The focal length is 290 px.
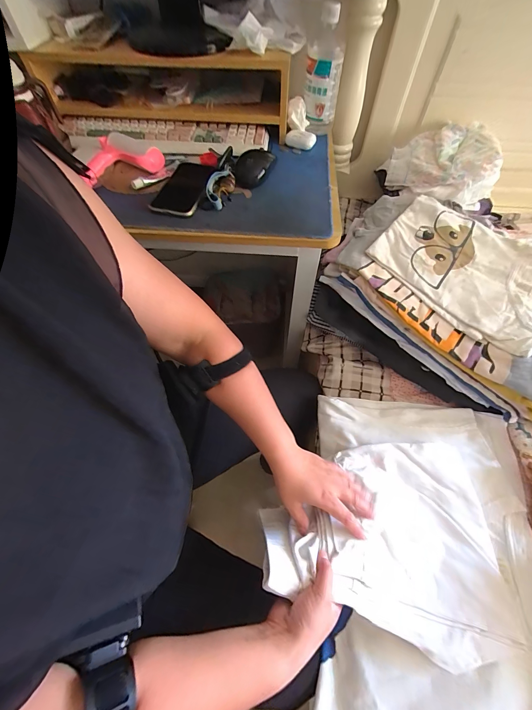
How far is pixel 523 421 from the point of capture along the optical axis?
48.8cm

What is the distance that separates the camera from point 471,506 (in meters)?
0.439

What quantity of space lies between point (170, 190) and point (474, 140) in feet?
2.252

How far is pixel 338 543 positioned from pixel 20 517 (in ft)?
1.159

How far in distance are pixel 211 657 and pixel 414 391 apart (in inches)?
19.19

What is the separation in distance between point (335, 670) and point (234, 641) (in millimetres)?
208

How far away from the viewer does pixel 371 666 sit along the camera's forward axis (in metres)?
0.381

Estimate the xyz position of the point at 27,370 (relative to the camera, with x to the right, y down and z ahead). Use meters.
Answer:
(-0.150, 0.010, 0.183)

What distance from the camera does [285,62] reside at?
49.8 centimetres

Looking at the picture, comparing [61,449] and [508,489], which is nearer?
[61,449]

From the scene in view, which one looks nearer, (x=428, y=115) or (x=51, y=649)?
(x=51, y=649)

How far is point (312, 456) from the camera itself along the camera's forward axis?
42.2 centimetres

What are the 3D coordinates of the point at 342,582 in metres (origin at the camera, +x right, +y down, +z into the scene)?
(0.094, 0.283, 0.360)

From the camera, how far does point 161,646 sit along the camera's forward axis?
273 millimetres

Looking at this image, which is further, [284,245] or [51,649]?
[284,245]

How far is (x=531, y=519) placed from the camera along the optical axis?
0.435 m

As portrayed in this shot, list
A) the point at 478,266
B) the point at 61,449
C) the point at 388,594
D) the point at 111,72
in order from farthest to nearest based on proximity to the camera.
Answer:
the point at 111,72 → the point at 478,266 → the point at 388,594 → the point at 61,449

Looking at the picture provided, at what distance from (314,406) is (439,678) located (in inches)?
15.21

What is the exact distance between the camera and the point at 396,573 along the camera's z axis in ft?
1.302

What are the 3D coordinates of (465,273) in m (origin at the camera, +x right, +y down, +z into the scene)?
(0.349, -0.143, 0.508)

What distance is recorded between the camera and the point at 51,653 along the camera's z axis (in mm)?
220

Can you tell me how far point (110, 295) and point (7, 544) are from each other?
177 millimetres

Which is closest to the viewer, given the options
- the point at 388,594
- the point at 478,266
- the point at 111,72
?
the point at 388,594
